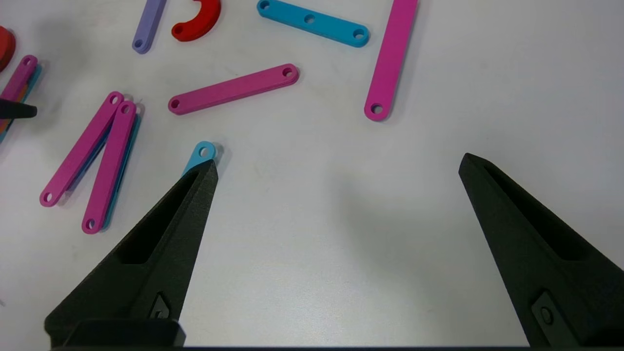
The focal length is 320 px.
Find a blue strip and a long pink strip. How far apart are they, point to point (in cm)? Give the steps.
Blue strip: at (325, 26), depth ≈ 28.4 cm
Long pink strip: at (386, 74), depth ≈ 25.4 cm
Gap across the image ≈ 7.2 cm
Depth gap = 28.4 − 25.4 = 3.0 cm
Straight-line distance = √(gap across the image² + depth gap²) = √(7.2² + 3.0²) = 7.8 cm
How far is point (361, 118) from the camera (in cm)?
26.3
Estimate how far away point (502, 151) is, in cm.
23.3
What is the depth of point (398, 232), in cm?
23.4
